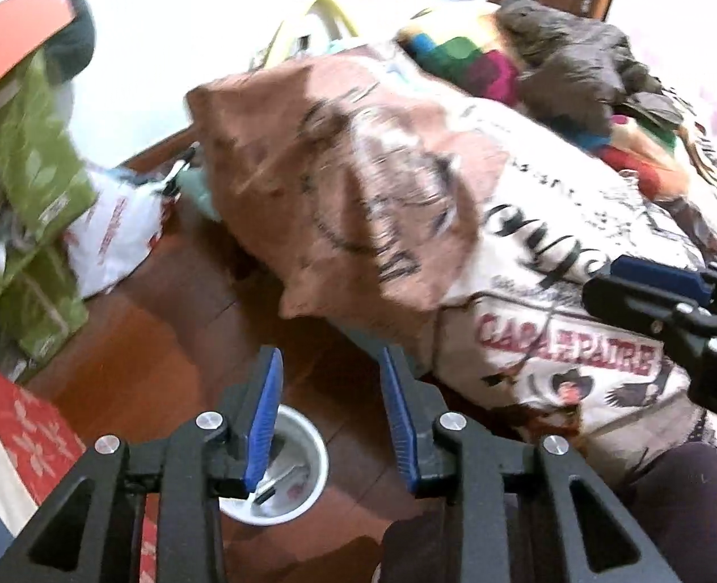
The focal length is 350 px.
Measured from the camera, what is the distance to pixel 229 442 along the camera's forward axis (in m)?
0.072

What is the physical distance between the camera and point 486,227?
0.365 metres

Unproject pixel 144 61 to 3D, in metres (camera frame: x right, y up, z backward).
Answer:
(-0.615, 0.666, -0.705)

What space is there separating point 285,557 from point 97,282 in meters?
0.745

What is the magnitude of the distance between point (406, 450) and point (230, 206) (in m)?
0.519

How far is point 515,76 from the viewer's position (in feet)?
2.135

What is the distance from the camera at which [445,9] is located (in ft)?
2.350

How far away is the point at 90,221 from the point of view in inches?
24.28

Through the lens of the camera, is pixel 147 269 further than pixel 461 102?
Yes

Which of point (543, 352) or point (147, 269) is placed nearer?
point (543, 352)

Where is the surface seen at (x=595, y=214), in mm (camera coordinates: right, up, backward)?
(339, 101, -401)

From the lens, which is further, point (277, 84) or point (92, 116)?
point (92, 116)

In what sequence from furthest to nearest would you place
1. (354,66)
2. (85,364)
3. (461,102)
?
1. (85,364)
2. (461,102)
3. (354,66)

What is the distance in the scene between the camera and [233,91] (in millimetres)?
401

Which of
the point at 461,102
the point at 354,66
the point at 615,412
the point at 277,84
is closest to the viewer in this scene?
the point at 615,412

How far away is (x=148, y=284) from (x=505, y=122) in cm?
86.0

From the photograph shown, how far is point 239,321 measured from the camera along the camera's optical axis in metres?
0.755

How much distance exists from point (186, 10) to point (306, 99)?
2.663 feet

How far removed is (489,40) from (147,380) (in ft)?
3.770

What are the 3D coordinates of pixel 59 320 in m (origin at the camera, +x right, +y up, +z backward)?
(-0.665, -0.080, -0.566)

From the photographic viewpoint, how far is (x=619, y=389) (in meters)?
0.326

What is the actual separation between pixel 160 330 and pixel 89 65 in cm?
74.9

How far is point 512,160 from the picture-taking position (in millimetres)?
436
